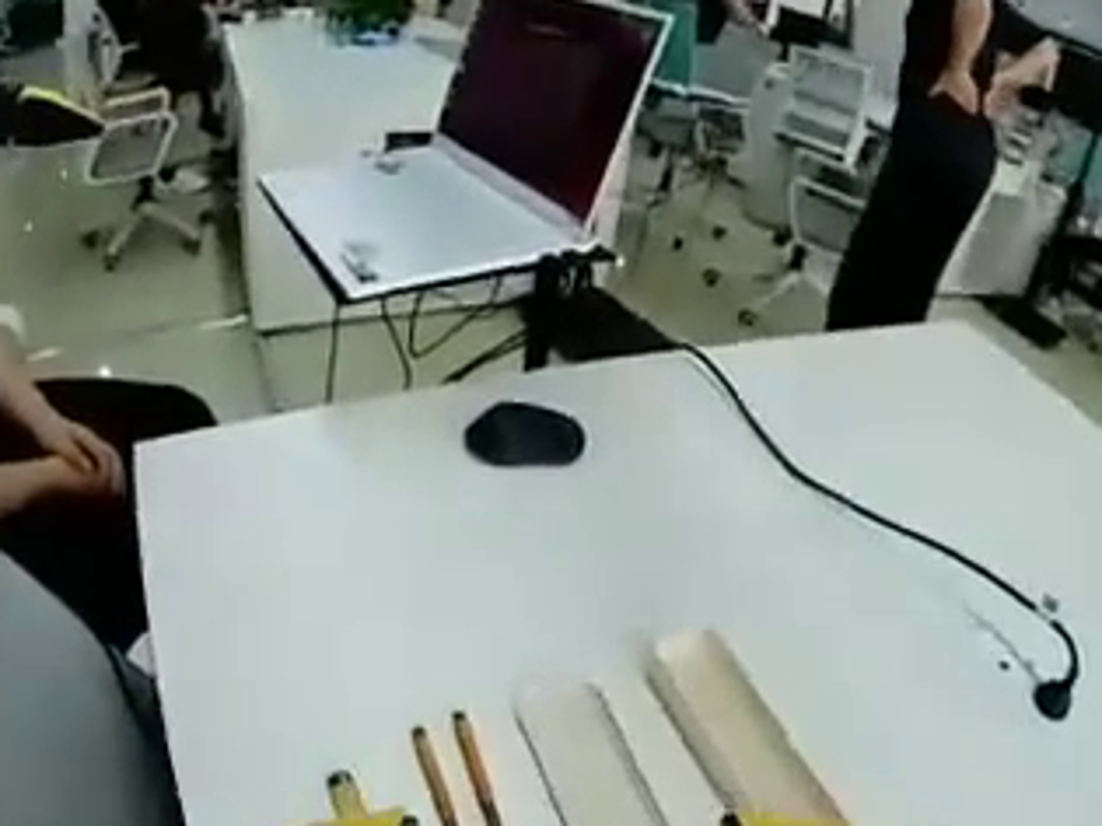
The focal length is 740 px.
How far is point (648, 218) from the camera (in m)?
3.243
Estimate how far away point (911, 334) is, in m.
0.994
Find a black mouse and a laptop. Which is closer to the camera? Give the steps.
Black mouse: pixel (509, 439), depth ≈ 62.0 cm
Laptop: pixel (502, 187), depth ≈ 79.2 cm
Depths: 62.0 < 79.2
Answer: black mouse
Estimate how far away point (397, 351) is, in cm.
222.5
